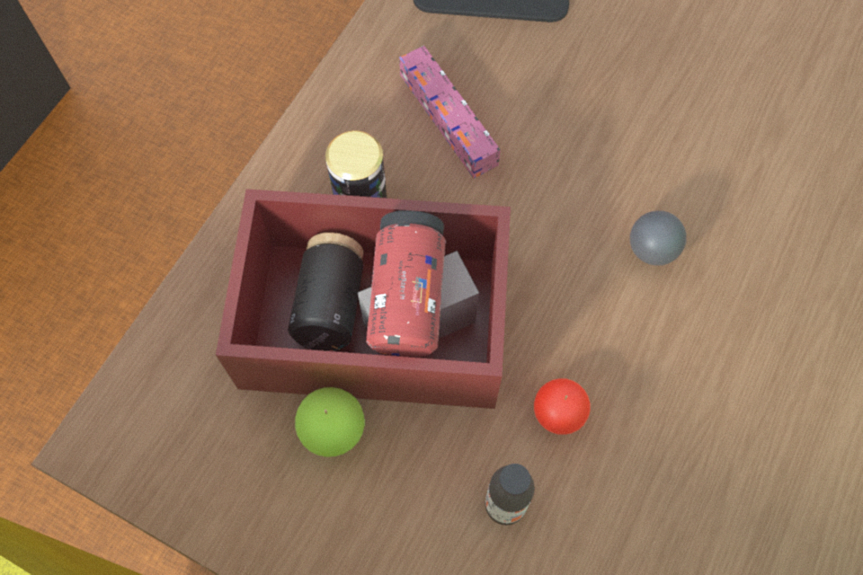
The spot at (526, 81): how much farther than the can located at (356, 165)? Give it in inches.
By about 7.6 inches.

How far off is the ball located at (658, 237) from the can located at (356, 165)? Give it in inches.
Roughly 14.3 inches.

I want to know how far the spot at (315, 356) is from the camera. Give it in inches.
About 38.0 inches.

